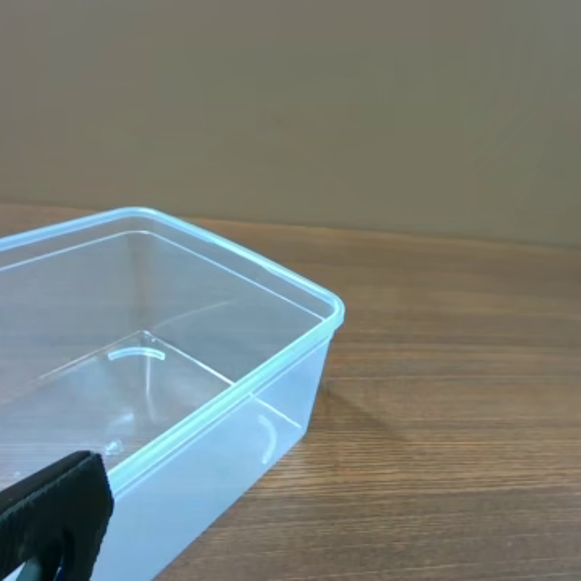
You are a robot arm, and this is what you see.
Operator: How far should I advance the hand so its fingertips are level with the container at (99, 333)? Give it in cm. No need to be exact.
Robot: 24 cm
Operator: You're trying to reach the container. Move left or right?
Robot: left
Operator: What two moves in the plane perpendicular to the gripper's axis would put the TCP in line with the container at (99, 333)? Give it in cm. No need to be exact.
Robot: left by 18 cm; down by 11 cm
